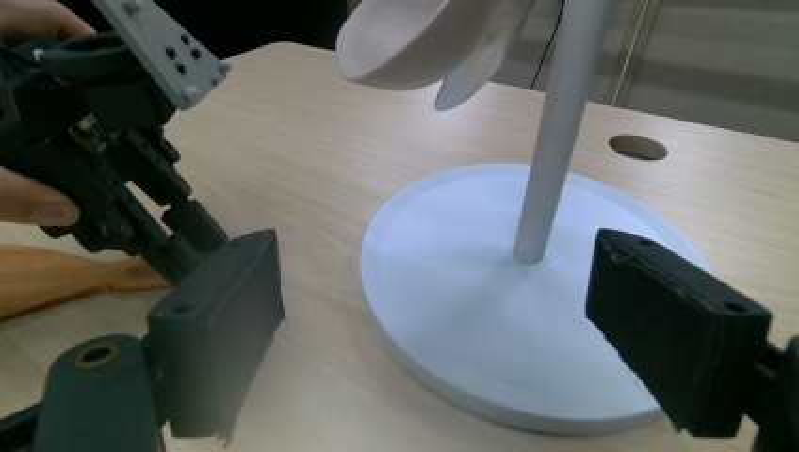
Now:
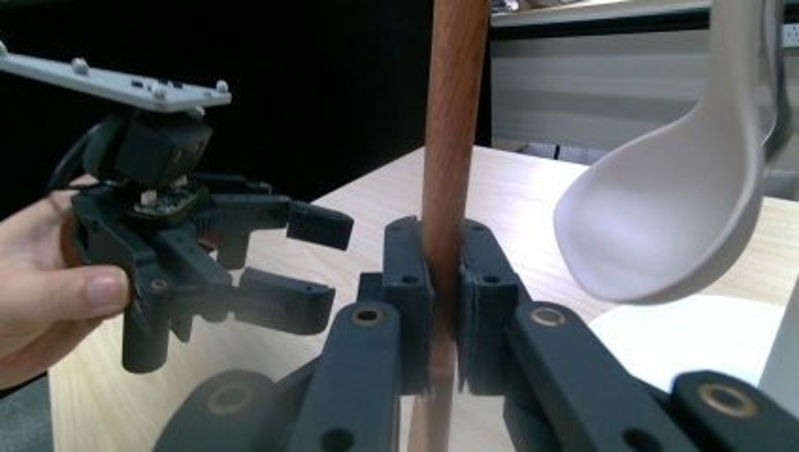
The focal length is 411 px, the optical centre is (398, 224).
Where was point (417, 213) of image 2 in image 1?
[247, 106]
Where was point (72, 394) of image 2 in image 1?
out of view
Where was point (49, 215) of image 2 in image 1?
out of view
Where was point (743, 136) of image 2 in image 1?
out of view
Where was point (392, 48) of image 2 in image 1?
out of view
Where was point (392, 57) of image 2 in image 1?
out of view
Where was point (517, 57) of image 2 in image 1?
out of view
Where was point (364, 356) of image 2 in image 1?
on the gripper
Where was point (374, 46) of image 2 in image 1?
out of view
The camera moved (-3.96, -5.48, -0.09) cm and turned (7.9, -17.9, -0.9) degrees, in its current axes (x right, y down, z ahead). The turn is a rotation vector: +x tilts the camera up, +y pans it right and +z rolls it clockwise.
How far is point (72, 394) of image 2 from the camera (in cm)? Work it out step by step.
Match in image 1: out of view, so can't triangulate
Depth by eye ≈ 35.1 cm
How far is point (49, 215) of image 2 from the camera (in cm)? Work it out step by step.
Match in image 1: out of view, so can't triangulate
Depth by eye ≈ 18.1 cm
